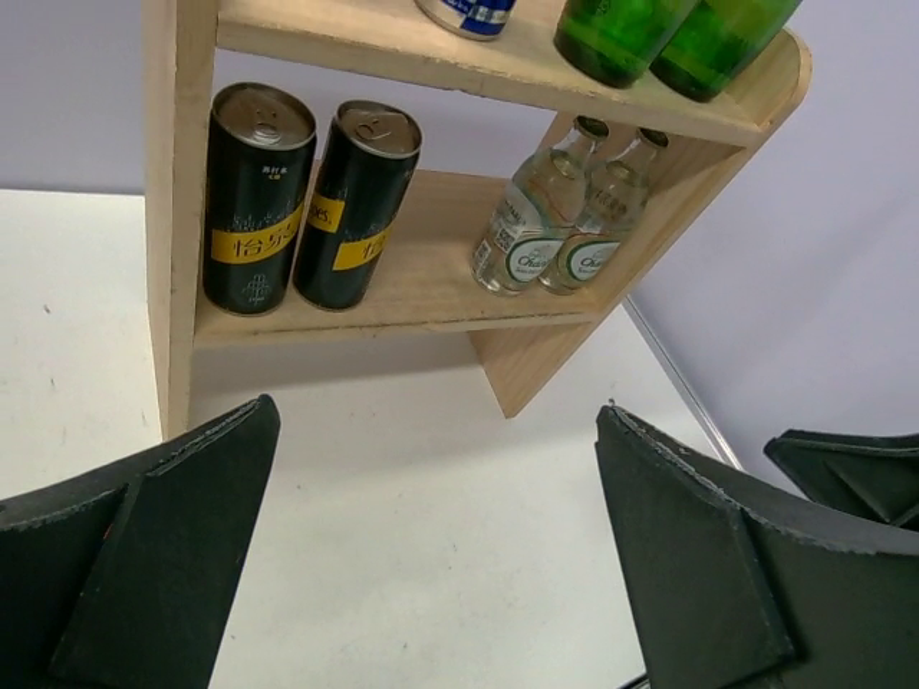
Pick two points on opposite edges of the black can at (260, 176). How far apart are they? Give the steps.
Physical size ≈ 14.7 cm
Edges: (253, 313), (265, 85)
Apparent size = √((265 - 253)² + (313 - 85)²) = 228 px
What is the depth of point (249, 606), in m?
0.479
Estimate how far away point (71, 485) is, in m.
0.088
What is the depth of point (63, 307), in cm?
56.8
